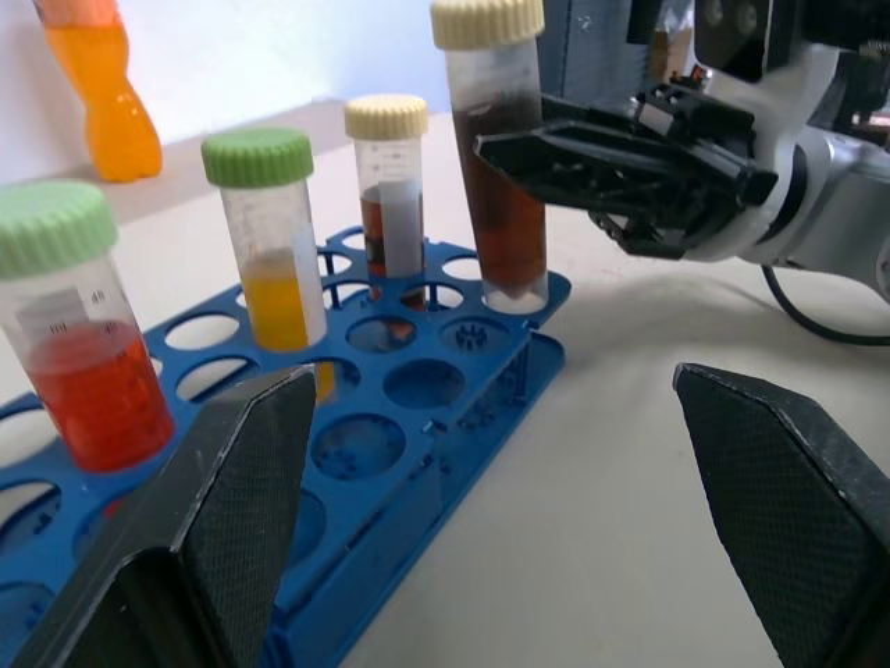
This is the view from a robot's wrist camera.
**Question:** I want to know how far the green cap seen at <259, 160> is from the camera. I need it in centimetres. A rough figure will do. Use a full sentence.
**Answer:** The camera sees the green cap seen at <259, 160> at a depth of 17 cm.

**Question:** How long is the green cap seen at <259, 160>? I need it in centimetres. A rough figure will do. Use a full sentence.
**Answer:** Lengthwise, the green cap seen at <259, 160> comes in at around 3 cm.

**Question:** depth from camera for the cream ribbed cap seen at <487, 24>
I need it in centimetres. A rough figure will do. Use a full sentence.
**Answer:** The cream ribbed cap seen at <487, 24> appears at a camera distance of 18 cm.

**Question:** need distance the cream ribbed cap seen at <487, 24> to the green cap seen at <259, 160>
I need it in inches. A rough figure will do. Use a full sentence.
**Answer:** Going straight from the cream ribbed cap seen at <487, 24> to the green cap seen at <259, 160> covers 3 in.

